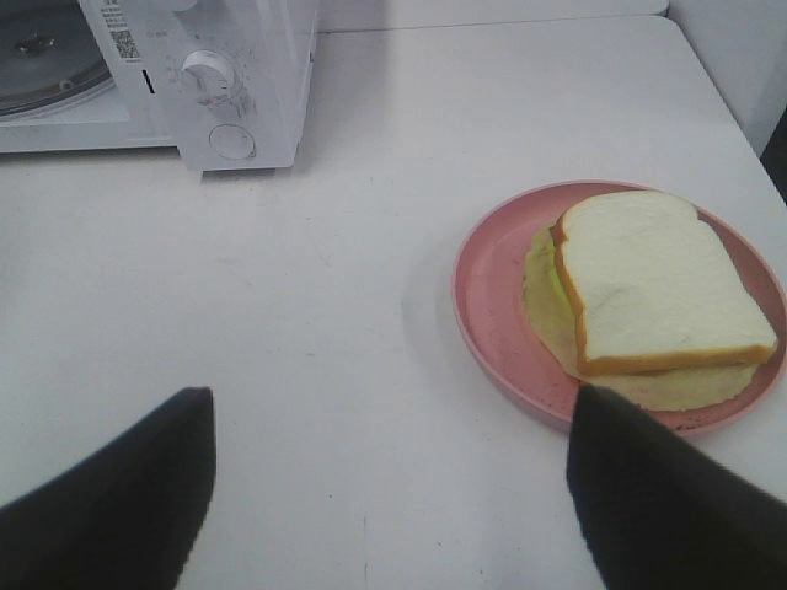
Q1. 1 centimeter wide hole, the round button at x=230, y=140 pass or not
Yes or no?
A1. no

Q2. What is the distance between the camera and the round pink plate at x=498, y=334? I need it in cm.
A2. approx. 41.4 centimeters

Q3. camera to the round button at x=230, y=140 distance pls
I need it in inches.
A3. approx. 19.6 inches

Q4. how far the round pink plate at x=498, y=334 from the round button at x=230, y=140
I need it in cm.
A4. approx. 26.4 centimeters

